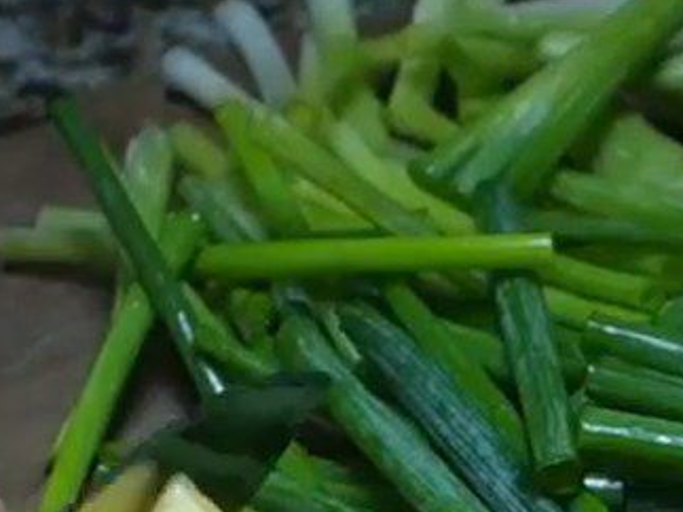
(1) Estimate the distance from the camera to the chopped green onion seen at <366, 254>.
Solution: approx. 0.478 meters
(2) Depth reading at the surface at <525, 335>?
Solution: approx. 0.468 meters
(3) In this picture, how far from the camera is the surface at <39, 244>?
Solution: approx. 0.510 meters
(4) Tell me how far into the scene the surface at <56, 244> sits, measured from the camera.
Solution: approx. 0.509 meters
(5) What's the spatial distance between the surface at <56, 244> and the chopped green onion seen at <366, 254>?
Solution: approx. 0.053 meters
